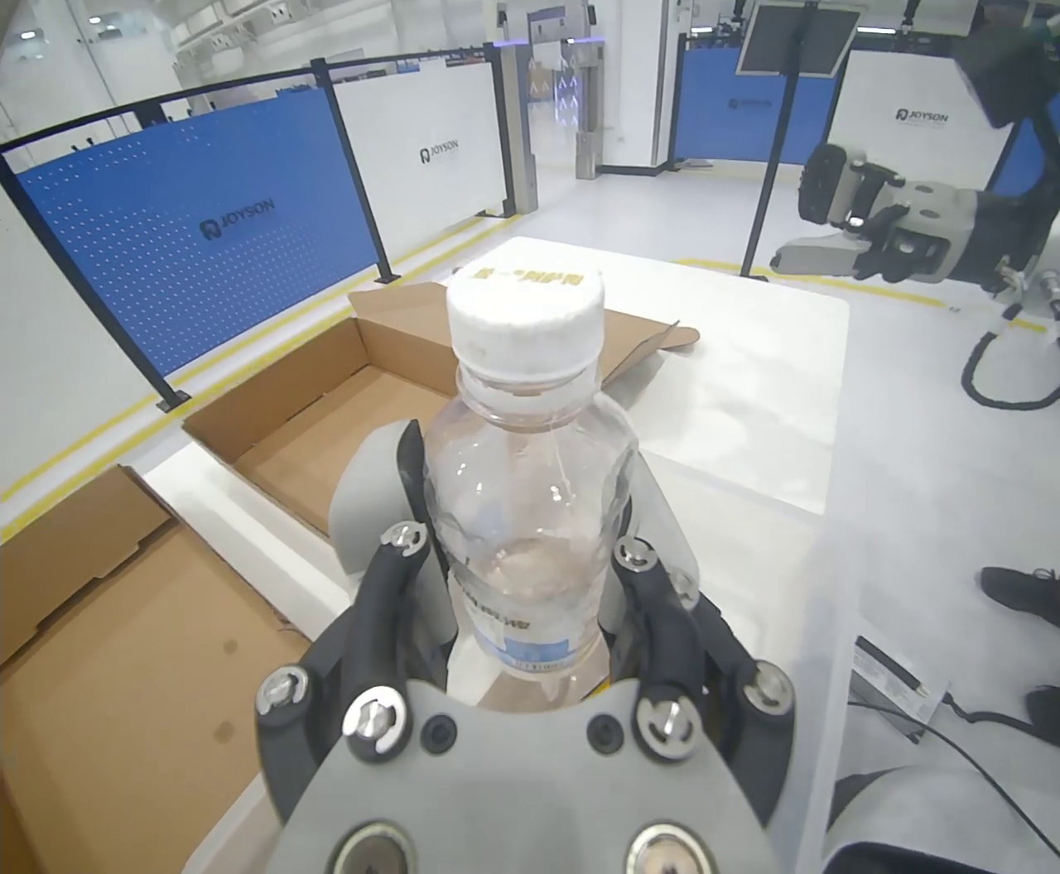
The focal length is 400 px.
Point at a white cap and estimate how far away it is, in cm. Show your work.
Location: (517, 326)
Edge pixels: (448, 317), (603, 331)
Size in pixels = √((603 − 448)² + (331 − 317)²) = 156 px
Real size ≈ 3.2 cm
Depth = focal length × real size / size in pixels = 400 × 3.2 / 156 = 8.2 cm
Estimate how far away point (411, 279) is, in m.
2.50
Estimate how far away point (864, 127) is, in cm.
301.2
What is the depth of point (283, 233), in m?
2.03
